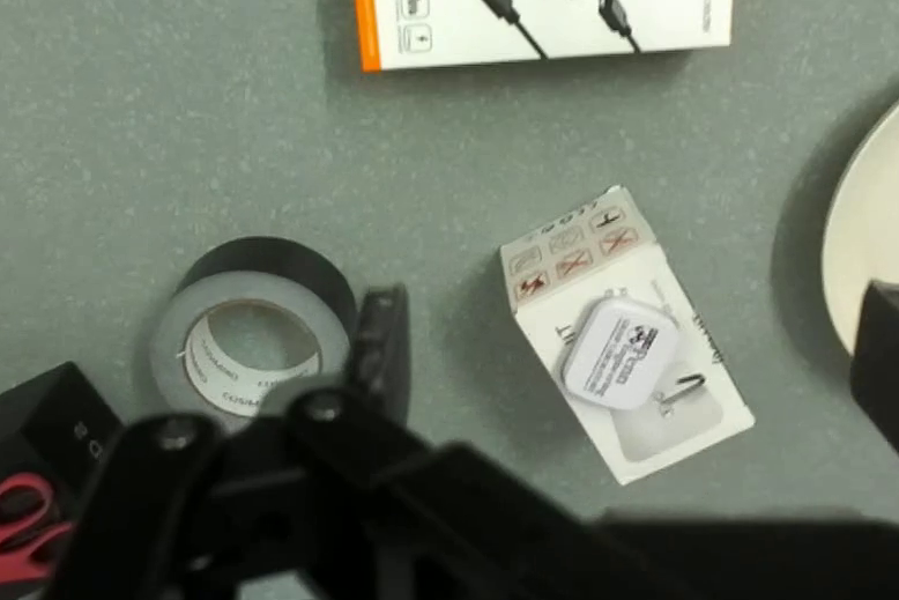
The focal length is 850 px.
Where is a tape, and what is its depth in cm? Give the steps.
Position in the image: (264, 272)
Opposite edges: (155, 380), (341, 273)
Apparent span = sqrt((341 - 155)^2 + (380 - 273)^2) = 215 px
Actual span: about 12.8 cm
Distance from the camera = focal length * actual span / apparent span = 850 * 12.8 / 215 = 50.6 cm
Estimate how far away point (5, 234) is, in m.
0.52
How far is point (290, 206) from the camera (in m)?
0.52
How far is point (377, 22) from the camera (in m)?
0.44
